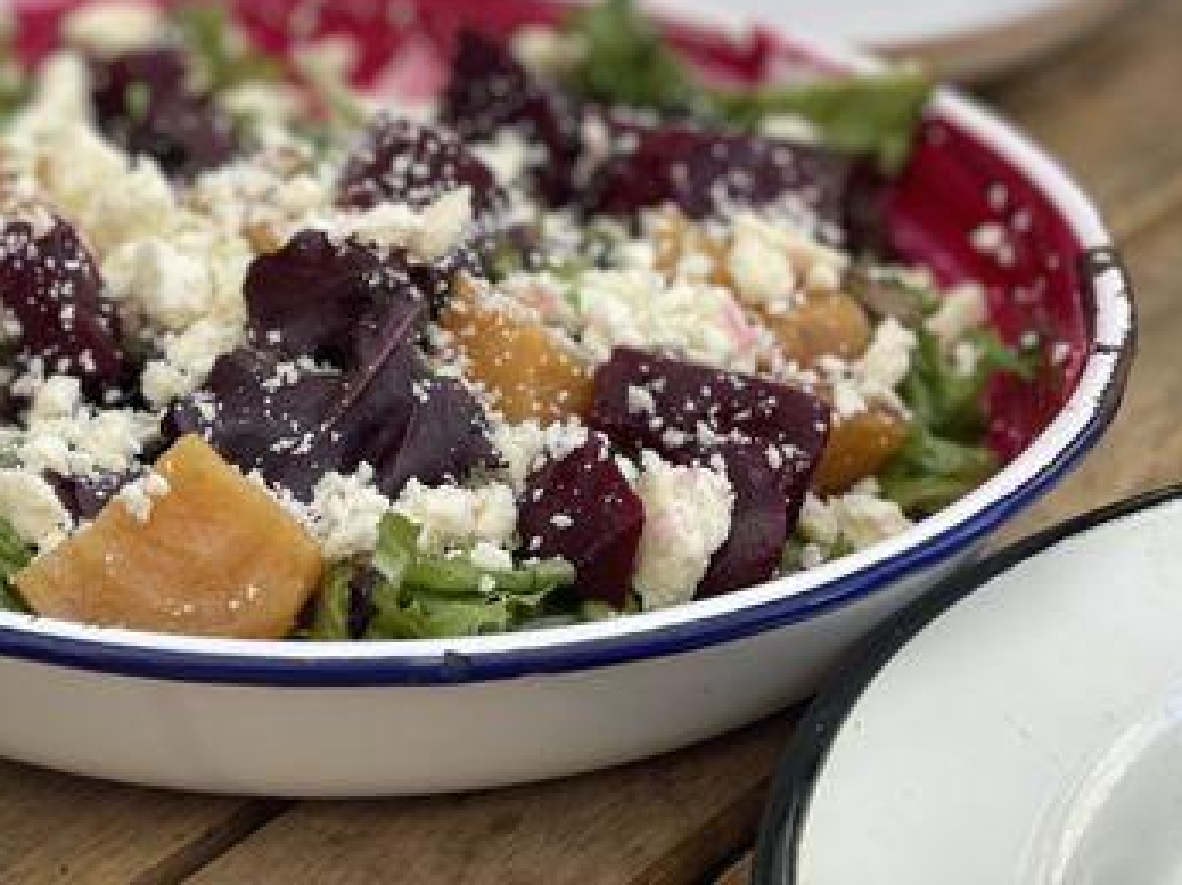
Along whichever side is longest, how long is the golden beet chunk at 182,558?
43 mm

